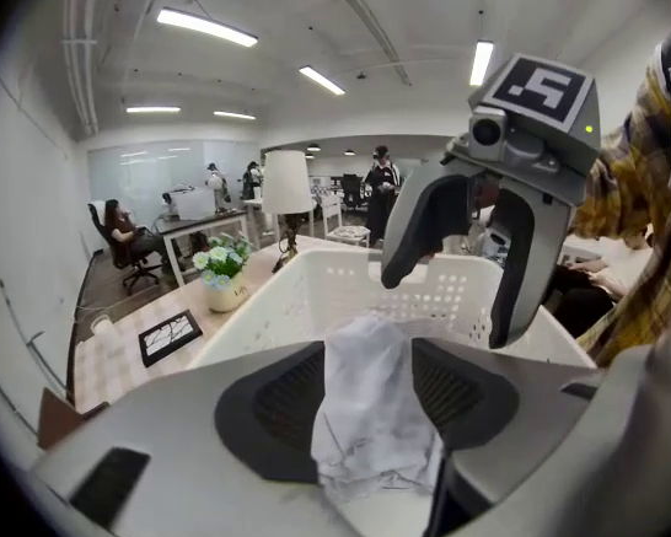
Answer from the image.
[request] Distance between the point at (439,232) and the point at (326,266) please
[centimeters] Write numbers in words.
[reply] fifteen centimetres
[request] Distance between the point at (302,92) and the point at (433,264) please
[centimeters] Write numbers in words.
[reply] six hundred five centimetres
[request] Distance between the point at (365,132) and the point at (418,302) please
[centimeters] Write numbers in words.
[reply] four hundred eighty-six centimetres
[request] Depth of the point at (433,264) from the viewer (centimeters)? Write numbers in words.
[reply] twenty-one centimetres
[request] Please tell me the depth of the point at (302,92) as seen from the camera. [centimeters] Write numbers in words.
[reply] three hundred seventy-nine centimetres
